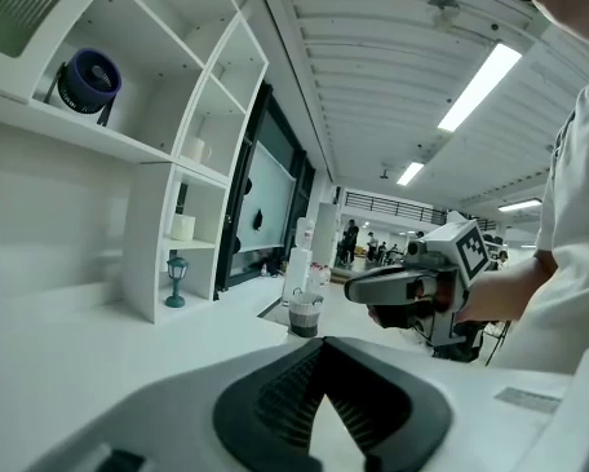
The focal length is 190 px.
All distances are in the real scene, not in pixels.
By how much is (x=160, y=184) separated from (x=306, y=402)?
657mm

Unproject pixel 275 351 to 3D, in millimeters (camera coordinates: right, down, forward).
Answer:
(-11, 59, 91)

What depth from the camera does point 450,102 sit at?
160.2cm

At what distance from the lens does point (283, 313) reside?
8.124 feet

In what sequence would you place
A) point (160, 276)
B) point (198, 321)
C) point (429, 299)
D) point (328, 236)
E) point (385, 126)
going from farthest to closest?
point (328, 236)
point (385, 126)
point (160, 276)
point (198, 321)
point (429, 299)

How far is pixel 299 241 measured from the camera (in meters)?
2.90

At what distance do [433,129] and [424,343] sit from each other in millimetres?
2939

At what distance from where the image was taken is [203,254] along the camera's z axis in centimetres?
79.9

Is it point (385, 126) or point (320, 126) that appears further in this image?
point (320, 126)

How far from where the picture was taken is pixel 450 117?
143.9 centimetres

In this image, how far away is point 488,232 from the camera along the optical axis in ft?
12.79

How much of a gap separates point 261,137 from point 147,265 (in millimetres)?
2194

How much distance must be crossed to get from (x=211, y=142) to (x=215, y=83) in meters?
0.29

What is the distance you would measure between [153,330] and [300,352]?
644 millimetres

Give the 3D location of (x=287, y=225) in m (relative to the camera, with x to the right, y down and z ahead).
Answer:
(-0.128, -0.186, 3.493)

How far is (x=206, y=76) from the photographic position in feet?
1.72

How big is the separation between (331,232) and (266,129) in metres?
2.23

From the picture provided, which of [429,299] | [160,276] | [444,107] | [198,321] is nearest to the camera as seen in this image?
[429,299]

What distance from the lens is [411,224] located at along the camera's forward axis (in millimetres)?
4134

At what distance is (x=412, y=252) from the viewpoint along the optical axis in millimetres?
252

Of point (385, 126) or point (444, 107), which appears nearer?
point (444, 107)

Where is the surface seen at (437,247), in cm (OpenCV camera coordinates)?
(18.1, 1.3, 21.0)
